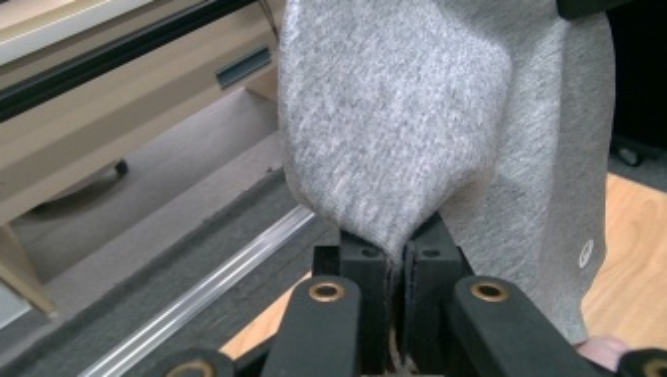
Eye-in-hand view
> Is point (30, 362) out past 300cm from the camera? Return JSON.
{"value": false}
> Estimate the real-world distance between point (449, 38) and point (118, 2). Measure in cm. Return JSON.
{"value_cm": 116.7}
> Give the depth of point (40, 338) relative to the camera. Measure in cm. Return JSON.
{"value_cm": 122.5}
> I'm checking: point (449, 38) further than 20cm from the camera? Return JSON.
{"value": false}
